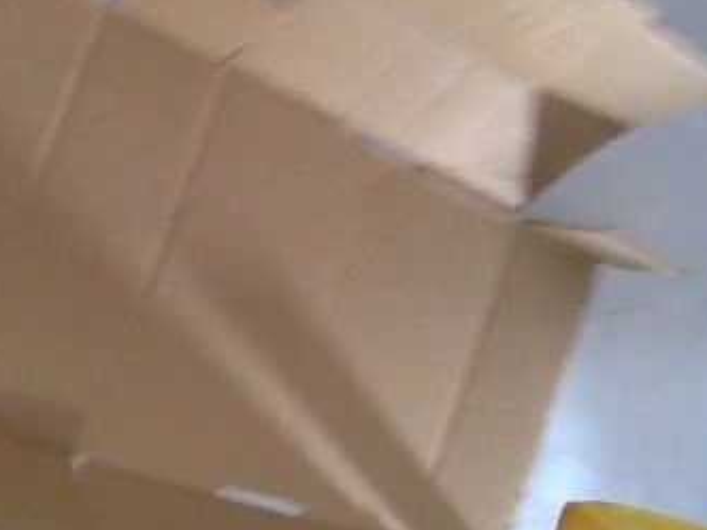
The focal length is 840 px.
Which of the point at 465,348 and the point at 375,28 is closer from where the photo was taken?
the point at 375,28

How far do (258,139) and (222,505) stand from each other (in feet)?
0.446

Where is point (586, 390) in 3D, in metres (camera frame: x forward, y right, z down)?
(0.414, 0.106, 0.058)

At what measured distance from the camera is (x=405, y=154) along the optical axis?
34.4 cm

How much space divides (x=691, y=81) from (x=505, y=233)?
0.099m

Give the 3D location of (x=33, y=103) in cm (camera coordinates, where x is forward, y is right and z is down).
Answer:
(25.9, -10.4, -5.3)

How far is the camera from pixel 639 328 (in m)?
0.431

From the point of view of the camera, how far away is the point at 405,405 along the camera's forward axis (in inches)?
13.95

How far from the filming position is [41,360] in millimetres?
268

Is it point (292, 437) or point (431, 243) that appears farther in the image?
point (431, 243)

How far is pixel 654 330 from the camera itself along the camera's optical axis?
43.7cm

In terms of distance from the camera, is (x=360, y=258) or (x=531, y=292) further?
(x=531, y=292)

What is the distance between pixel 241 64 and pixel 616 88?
0.443 feet

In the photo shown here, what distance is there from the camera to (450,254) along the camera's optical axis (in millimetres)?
361

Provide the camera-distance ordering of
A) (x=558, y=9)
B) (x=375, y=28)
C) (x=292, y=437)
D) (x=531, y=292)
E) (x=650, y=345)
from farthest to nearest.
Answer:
(x=650, y=345) → (x=531, y=292) → (x=292, y=437) → (x=375, y=28) → (x=558, y=9)

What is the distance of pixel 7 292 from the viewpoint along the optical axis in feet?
0.852

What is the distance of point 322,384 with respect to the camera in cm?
33.1

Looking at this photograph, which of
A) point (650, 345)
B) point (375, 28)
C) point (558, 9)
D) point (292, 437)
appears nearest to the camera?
point (558, 9)

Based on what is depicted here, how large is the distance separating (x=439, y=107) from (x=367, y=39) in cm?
4.3

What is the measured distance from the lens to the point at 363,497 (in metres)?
0.347

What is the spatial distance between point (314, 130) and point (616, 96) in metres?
0.111

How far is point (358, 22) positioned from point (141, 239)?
0.108 meters

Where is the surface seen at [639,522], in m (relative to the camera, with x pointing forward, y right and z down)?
(0.090, 0.028, 0.026)
